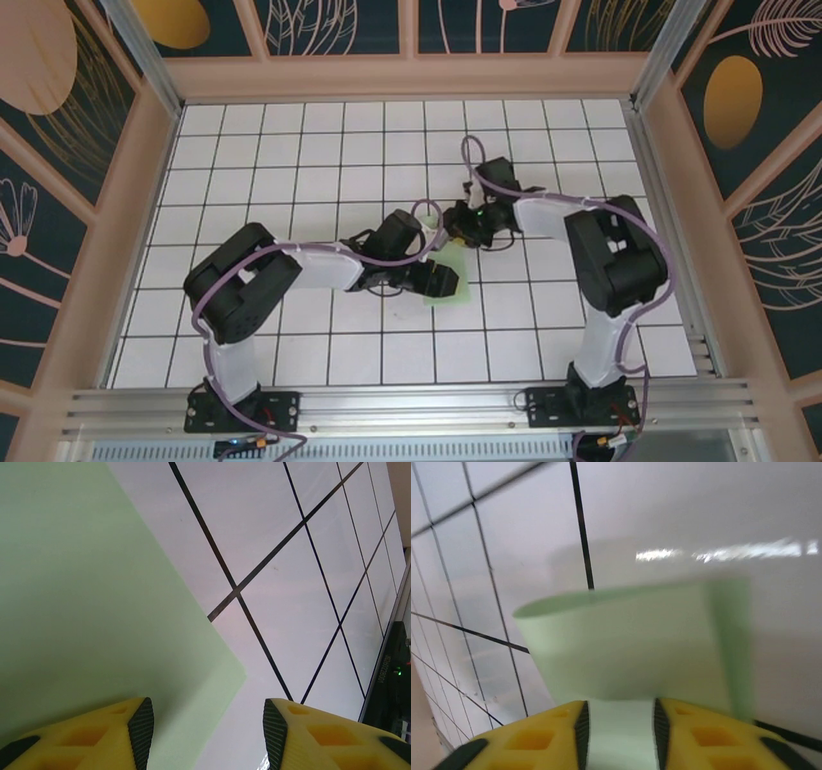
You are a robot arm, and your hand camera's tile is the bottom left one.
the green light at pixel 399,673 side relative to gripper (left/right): right
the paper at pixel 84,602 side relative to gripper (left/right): left
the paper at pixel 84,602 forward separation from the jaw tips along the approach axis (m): 0.01
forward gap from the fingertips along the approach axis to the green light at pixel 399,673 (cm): 17
